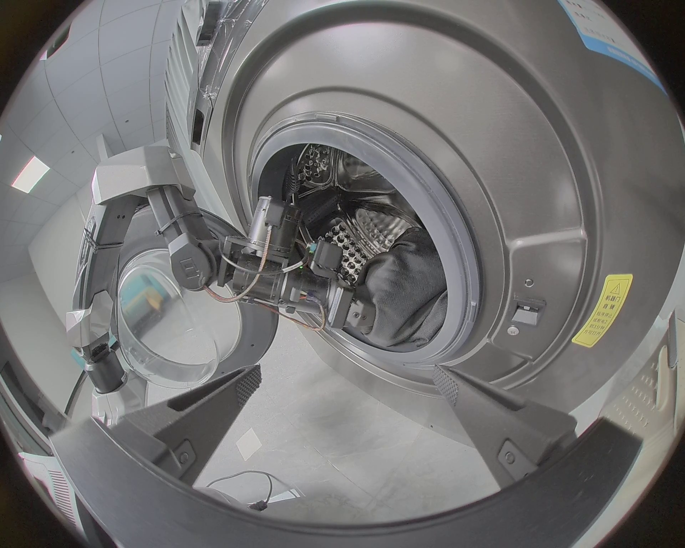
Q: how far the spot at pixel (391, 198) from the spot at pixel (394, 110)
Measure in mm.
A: 374 millimeters
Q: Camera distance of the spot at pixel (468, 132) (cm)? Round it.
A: 6 centimeters
